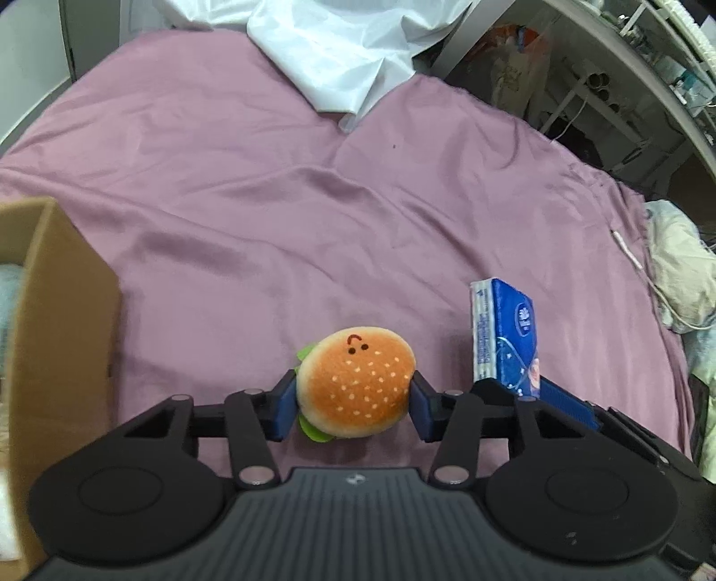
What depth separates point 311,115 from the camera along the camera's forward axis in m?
0.28

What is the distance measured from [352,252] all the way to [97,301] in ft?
0.52

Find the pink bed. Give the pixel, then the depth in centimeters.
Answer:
[313, 224], 22.4 centimeters

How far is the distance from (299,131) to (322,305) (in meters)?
0.17

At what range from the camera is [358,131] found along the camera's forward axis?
10.65 inches

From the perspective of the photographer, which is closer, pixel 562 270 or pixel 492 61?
pixel 562 270

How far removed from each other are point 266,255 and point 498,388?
6.04 inches

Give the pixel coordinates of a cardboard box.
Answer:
(63, 313)

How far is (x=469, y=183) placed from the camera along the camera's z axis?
0.891ft

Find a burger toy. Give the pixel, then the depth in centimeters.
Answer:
(356, 387), 12.7 centimeters

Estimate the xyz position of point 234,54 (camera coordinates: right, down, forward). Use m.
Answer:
(-0.142, -0.290, 0.299)

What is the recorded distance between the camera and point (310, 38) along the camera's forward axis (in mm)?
335

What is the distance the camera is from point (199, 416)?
9.0 cm

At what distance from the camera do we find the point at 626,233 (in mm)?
357

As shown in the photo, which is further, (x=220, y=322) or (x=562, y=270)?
(x=562, y=270)

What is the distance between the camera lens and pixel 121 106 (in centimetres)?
23.5

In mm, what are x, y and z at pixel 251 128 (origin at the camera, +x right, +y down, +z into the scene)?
(-90, -149, 255)

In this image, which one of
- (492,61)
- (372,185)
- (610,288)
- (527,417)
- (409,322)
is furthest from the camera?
(492,61)

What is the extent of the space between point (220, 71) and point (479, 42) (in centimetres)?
48.9

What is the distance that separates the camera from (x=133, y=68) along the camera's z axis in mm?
263
